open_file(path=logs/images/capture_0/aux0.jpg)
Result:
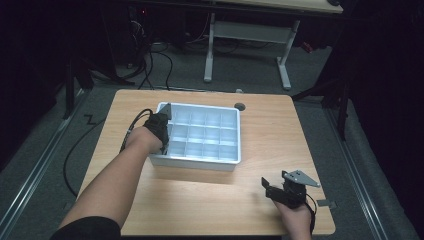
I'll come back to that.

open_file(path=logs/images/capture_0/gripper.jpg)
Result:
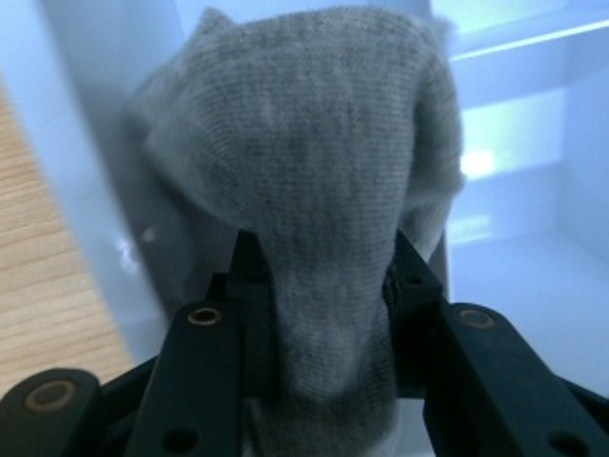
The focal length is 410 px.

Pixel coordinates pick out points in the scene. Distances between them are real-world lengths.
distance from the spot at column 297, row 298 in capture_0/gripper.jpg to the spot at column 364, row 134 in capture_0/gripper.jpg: 3 cm
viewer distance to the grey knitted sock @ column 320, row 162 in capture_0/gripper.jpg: 7 cm
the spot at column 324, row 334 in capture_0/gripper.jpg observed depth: 7 cm
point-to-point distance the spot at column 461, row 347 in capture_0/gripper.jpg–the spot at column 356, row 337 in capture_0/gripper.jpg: 2 cm
